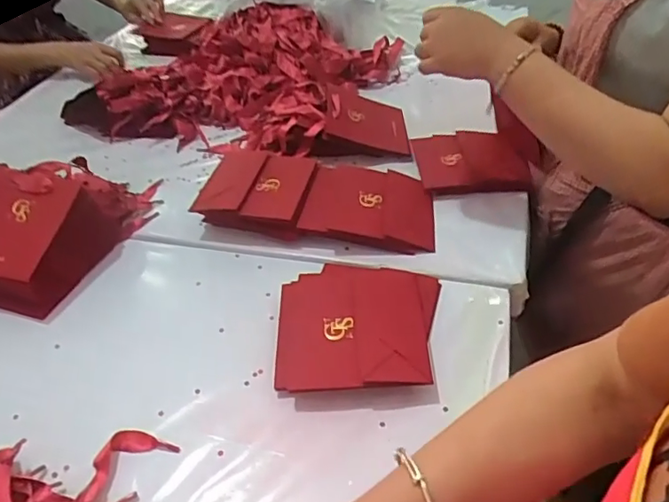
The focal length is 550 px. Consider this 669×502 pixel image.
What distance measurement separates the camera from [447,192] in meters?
0.766

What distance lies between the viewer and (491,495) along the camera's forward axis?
30.6 centimetres

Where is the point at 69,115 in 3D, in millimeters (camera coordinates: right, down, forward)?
(-490, -250, 1016)

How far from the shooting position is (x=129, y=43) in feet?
4.322

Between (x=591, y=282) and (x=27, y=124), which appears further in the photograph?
(x=27, y=124)

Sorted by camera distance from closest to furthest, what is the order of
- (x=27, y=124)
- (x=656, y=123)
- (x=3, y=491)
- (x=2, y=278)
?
(x=3, y=491), (x=656, y=123), (x=2, y=278), (x=27, y=124)

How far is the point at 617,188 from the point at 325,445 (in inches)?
15.14

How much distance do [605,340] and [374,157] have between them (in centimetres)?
56.3

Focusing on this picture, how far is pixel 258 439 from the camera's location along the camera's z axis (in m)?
0.509

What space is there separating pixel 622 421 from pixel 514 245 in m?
0.404

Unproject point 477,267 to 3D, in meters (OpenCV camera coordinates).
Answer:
(0.175, 0.020, 0.667)

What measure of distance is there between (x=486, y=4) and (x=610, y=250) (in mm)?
766

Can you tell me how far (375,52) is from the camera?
1091 millimetres

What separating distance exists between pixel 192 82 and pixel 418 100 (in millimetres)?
418

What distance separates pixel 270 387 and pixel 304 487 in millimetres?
114

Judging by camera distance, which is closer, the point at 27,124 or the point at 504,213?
the point at 504,213

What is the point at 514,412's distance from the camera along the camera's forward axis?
1.041ft

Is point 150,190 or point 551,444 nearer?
point 551,444

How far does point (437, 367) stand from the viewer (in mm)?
552

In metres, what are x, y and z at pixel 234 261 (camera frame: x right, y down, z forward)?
(-0.131, 0.014, 0.716)

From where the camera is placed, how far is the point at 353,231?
68.5cm

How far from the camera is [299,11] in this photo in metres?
1.056

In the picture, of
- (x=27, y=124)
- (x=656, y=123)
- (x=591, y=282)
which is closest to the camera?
(x=656, y=123)
